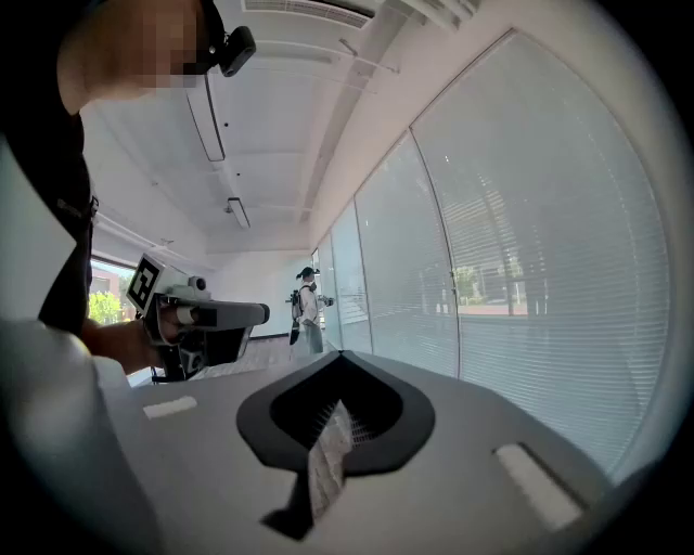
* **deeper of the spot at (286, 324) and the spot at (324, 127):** The spot at (286, 324).
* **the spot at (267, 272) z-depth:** 4.07 meters.
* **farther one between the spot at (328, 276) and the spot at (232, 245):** The spot at (232, 245).
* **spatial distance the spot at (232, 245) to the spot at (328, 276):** 2.89 meters.
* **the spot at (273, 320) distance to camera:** 3.96 meters.
